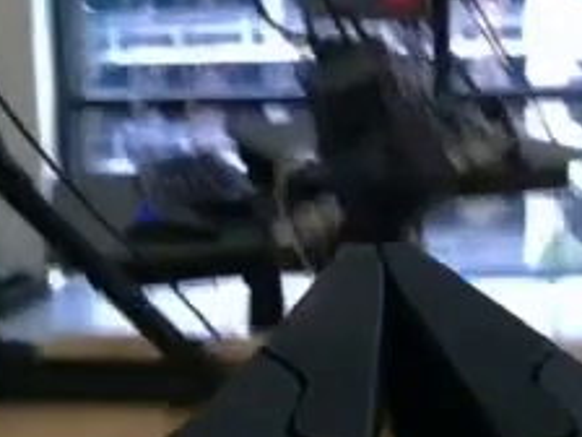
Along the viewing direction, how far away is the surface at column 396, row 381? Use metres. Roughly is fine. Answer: 0.09 metres
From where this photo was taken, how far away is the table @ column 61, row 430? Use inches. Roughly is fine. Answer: 29 inches
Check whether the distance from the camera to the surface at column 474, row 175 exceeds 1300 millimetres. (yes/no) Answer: no
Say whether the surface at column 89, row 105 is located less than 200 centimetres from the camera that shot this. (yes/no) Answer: no
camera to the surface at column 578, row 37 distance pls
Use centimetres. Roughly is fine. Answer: 340 centimetres
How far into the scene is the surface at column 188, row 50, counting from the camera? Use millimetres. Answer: 3605 millimetres
